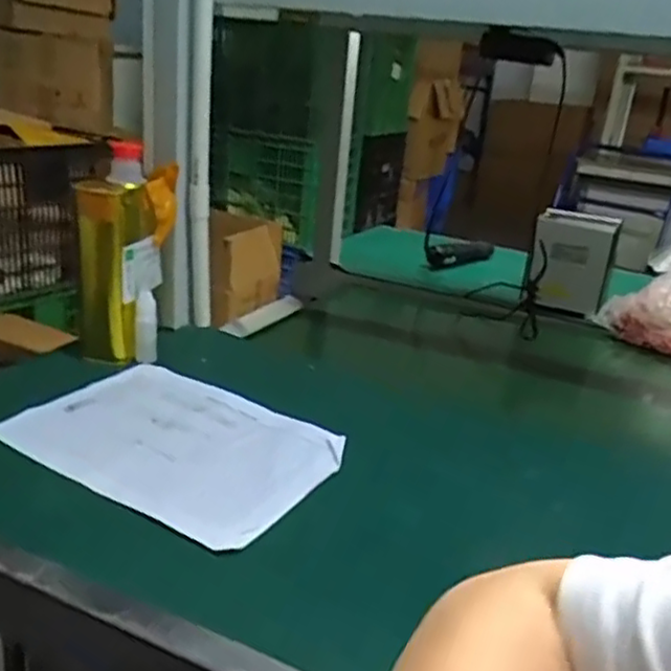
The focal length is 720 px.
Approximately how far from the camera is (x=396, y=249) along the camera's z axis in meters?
1.37

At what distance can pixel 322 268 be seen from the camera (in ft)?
4.24

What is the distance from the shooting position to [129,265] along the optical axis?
79.4 cm

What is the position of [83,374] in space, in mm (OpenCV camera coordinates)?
(-285, 44, 811)

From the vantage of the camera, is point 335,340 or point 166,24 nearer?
point 166,24

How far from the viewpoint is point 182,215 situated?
2.857 ft

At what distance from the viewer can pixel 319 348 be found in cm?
107.0

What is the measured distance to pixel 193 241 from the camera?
896mm

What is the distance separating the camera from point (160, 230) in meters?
0.85

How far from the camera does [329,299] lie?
4.280 ft

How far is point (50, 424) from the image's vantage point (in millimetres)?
688

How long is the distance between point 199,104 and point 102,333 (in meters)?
0.28

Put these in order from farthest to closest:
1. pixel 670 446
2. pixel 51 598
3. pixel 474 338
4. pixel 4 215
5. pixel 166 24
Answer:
pixel 4 215, pixel 474 338, pixel 670 446, pixel 166 24, pixel 51 598

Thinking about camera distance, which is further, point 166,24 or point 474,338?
point 474,338

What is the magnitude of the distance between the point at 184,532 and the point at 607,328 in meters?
0.79

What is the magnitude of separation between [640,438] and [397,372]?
32.8 centimetres

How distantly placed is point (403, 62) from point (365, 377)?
2063 mm

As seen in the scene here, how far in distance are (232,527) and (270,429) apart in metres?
0.16

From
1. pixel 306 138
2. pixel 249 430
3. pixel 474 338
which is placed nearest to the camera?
pixel 249 430

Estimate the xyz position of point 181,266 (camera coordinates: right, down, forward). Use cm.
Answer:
(-19.2, -8.6, 89.8)

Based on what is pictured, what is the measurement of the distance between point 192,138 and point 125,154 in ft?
0.26

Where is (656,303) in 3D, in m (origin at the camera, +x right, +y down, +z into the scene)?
(0.472, -0.048, 1.055)
